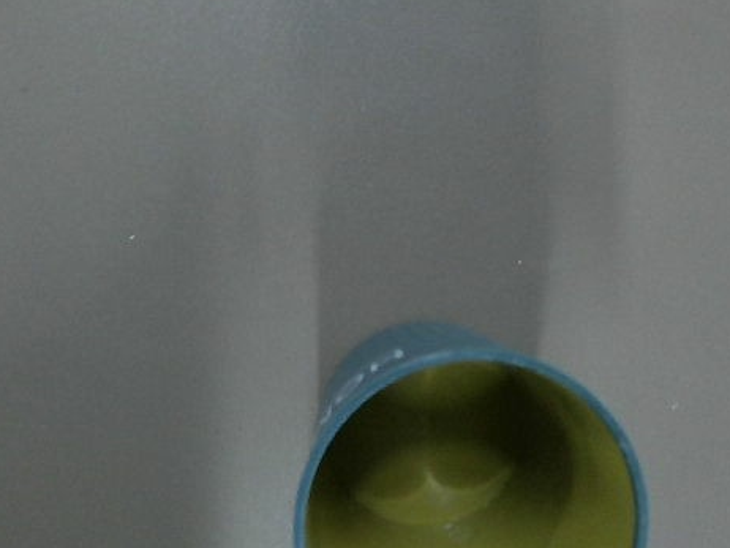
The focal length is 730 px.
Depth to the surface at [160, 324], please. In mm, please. 264
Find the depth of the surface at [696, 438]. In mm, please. 273
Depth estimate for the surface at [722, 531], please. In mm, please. 274
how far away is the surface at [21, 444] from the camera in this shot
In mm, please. 264
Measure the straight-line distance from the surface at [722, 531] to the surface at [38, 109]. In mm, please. 294
